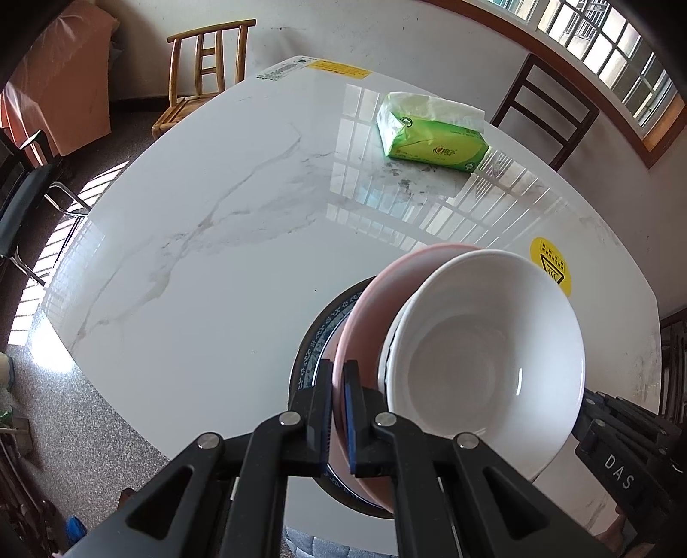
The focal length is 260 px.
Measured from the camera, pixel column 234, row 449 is 0.066 m away.
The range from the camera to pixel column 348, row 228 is 0.253 m.
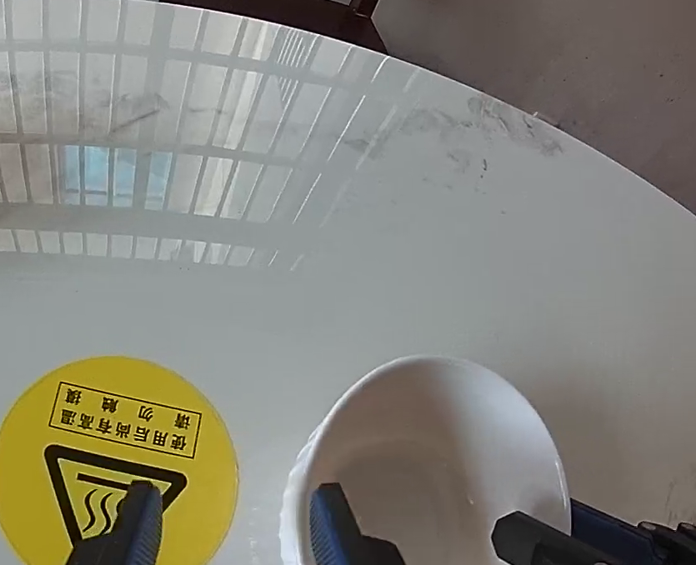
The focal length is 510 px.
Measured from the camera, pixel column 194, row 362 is 0.206 m away.
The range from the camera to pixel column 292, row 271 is 0.249 m.
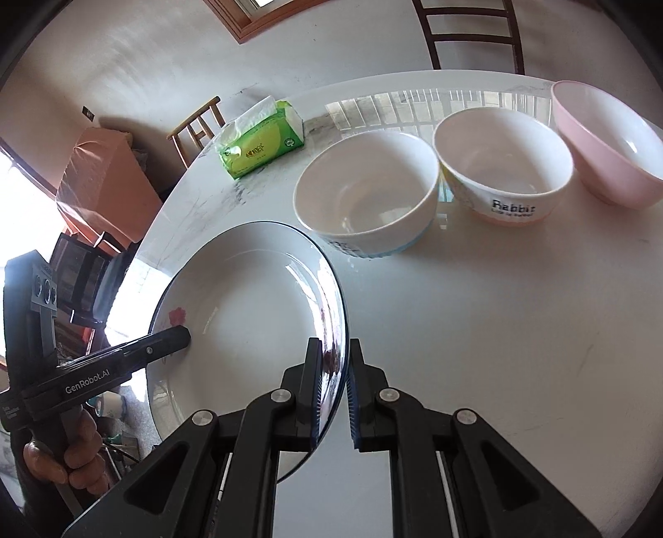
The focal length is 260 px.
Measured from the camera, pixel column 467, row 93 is 0.266 m away.
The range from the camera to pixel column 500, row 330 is 0.147 m.
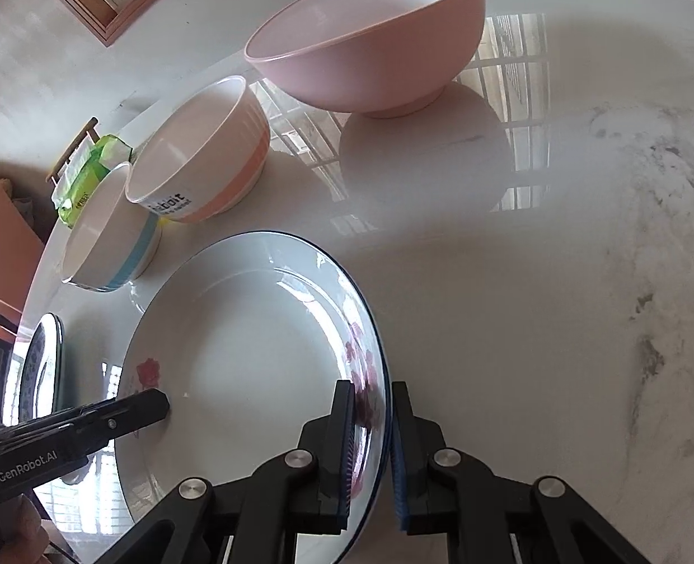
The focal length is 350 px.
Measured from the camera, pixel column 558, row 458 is 0.097 m away.
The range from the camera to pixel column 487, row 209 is 0.153 m.
